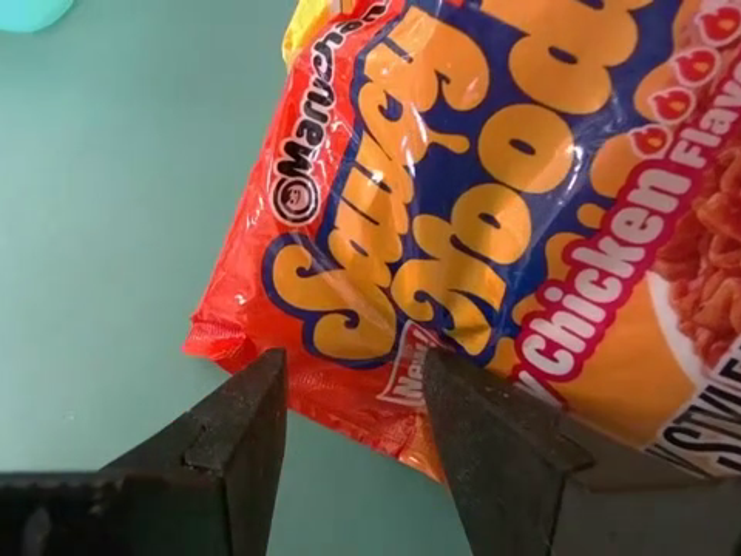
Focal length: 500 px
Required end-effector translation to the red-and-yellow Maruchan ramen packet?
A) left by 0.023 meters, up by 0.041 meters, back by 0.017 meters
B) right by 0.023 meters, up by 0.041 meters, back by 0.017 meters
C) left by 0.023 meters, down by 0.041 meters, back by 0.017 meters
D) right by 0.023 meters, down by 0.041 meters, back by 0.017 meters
B

